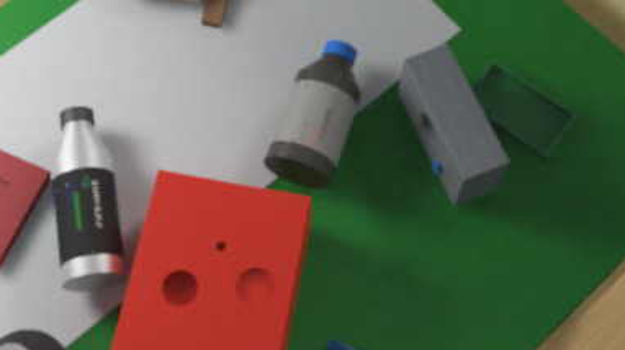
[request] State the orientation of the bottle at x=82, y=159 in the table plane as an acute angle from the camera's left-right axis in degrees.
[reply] 80
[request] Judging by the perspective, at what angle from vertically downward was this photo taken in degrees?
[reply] 20
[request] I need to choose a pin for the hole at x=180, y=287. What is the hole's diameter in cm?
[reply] 3
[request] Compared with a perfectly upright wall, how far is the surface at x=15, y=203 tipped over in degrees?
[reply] 90
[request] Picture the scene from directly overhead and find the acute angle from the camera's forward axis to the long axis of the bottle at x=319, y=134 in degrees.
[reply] 17
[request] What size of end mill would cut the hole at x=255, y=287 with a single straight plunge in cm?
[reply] 3
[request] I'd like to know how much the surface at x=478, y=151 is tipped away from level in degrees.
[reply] 0
